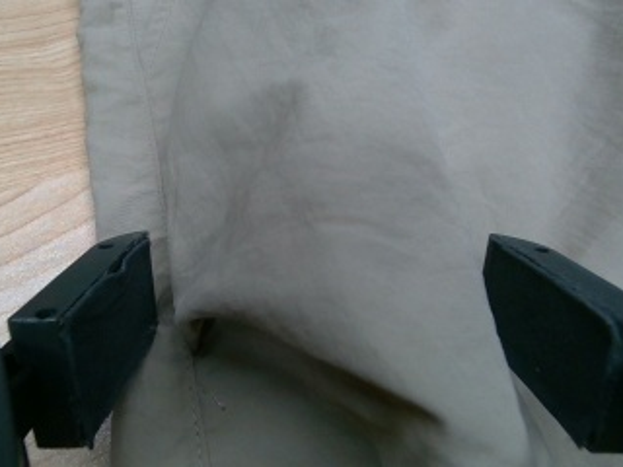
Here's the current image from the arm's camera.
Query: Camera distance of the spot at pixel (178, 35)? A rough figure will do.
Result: roughly 147 mm
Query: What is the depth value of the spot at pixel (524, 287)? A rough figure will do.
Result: roughly 82 mm
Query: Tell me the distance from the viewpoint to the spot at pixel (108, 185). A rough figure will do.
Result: roughly 116 mm
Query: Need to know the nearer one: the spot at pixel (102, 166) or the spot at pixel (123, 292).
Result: the spot at pixel (123, 292)
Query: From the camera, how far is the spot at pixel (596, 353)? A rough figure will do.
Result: roughly 67 mm
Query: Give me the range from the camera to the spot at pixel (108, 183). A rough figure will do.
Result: roughly 116 mm
